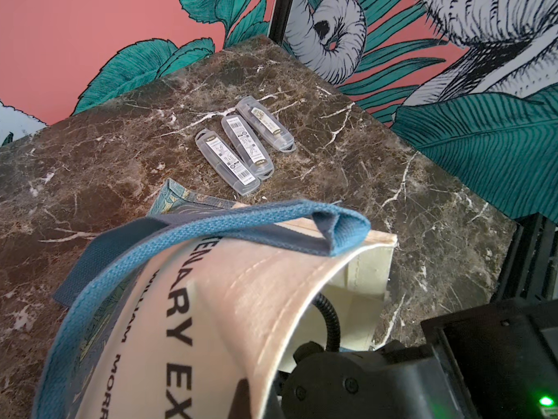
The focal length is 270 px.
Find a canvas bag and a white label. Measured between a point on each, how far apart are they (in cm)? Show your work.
Canvas bag: at (190, 291), depth: about 11.3 cm
White label: at (217, 145), depth: about 48.2 cm
Offset in the image plane: about 17.6 cm
Depth offset = 48.2 - 11.3 = 36.9 cm
Total distance = sqrt(offset in the image plane^2 + depth offset^2) = sqrt(17.6^2 + 36.9^2) = 40.9 cm
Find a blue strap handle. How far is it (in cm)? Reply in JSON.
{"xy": [344, 226], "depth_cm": 11.5}
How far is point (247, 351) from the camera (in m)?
0.089
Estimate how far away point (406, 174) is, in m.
0.562
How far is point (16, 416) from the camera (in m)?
0.280
